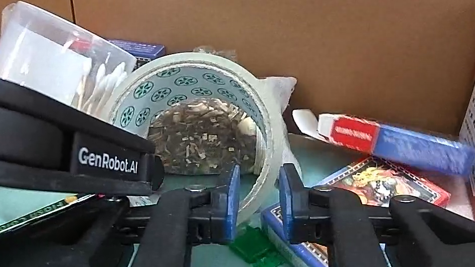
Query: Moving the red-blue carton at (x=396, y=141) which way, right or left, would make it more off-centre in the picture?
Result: right
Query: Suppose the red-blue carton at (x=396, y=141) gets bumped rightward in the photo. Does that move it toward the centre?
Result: no
